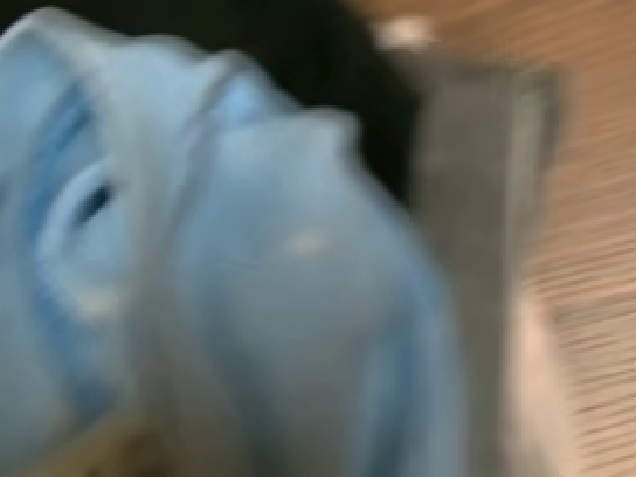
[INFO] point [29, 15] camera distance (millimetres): 182
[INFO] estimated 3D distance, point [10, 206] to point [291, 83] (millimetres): 61
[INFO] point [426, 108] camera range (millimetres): 190
